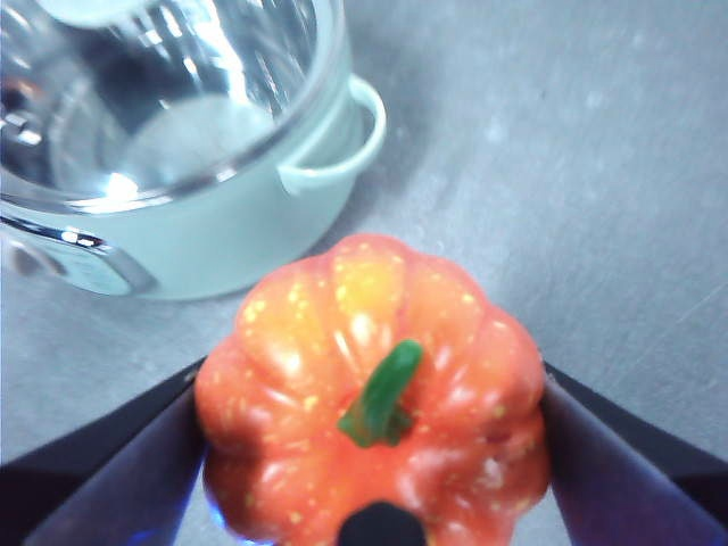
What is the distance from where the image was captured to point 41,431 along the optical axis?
33.9 cm

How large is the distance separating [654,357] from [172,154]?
380 mm

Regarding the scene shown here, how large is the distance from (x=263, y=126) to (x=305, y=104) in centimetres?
14.4

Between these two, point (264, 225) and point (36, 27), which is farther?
point (36, 27)

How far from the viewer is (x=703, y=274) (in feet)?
1.206

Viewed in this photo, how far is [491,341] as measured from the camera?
103 millimetres

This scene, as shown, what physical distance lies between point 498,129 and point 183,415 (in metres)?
0.376

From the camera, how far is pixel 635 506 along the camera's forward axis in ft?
0.305

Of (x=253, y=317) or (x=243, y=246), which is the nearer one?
(x=253, y=317)

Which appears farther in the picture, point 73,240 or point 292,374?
point 73,240

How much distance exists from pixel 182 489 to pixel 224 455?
0.070 feet

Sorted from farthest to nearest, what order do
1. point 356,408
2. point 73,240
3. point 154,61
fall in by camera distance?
1. point 154,61
2. point 73,240
3. point 356,408

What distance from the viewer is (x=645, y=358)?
1.133 ft

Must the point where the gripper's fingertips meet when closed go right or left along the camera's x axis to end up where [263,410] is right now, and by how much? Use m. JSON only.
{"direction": "left", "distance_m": 0.020}

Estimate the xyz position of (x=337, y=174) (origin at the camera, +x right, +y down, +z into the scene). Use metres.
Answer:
(-0.019, -0.051, 0.267)

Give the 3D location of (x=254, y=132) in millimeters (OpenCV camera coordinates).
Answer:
(-92, -107, 397)

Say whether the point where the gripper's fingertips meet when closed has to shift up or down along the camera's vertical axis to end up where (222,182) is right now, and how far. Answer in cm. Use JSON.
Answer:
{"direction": "up", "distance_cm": 7.0}

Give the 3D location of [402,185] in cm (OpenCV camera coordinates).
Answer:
(2.3, -6.8, 40.7)

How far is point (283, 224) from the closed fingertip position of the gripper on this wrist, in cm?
18.8

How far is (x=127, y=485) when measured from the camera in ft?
0.307

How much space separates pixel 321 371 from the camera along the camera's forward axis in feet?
0.311

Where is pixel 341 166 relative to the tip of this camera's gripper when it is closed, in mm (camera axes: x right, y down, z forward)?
(-16, -81, 134)

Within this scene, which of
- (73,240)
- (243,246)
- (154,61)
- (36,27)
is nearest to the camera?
(73,240)

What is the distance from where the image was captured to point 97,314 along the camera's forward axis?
371 millimetres

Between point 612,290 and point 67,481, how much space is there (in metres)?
0.359

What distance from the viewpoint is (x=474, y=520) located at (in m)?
0.095
